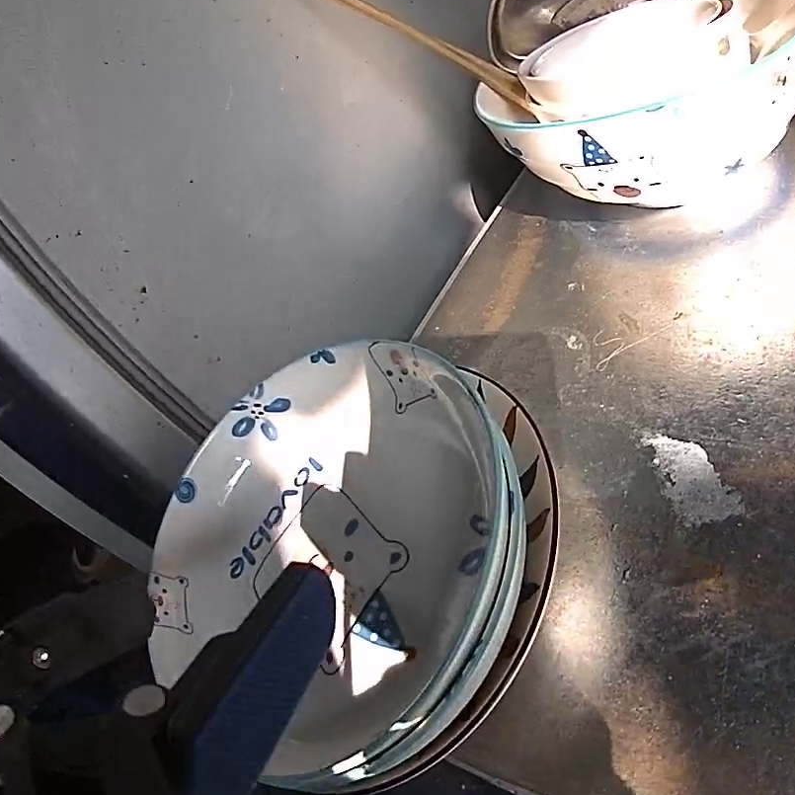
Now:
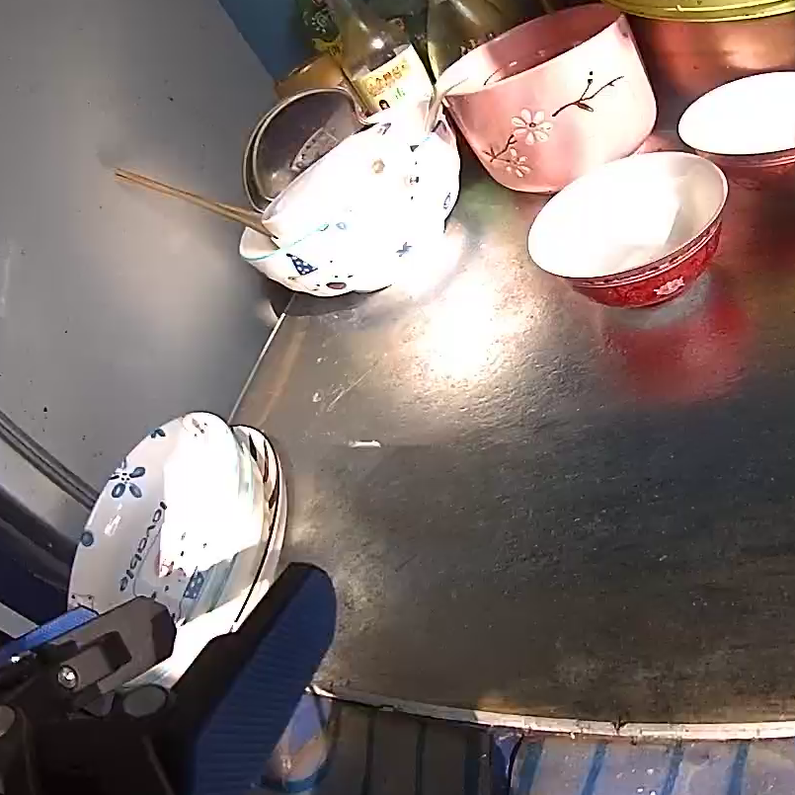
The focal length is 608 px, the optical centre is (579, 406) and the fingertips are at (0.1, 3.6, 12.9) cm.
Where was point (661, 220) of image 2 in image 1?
out of view
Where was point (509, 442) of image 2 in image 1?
out of view
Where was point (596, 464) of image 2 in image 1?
out of view
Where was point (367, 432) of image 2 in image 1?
[675, 423]
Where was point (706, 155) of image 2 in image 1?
out of view
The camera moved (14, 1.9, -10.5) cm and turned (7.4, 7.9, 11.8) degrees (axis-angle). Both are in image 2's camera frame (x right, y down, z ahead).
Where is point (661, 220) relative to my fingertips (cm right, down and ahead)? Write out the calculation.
Match in image 1: out of view, so can't triangulate
Depth by eye ≈ 34.3 cm
Right of the camera ≈ 4.8 cm
Down from the camera ≈ -10.9 cm
From the fingertips = (right, down, depth) - fingertips = (4.8, -10.9, 34.3) - (0.1, 3.6, 12.9) = (4.7, -14.5, 21.4) cm
Between the fingers? no
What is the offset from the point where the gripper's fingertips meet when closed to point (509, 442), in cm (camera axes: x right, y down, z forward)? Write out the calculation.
Match in image 1: out of view, so can't triangulate
Depth by eye ≈ 30.4 cm
Right of the camera = (x - centre x) × depth / focal length = (509 - 579) × 30.4 / 608 = -3.5 cm
Down from the camera = (y - centre y) × depth / focal length = (442 - 406) × 30.4 / 608 = 1.8 cm
From the fingertips = (right, down, depth) - fingertips = (-3.5, 1.8, 30.4) - (0.1, 3.6, 12.9) = (-3.6, -1.8, 17.5) cm
Between the fingers? no
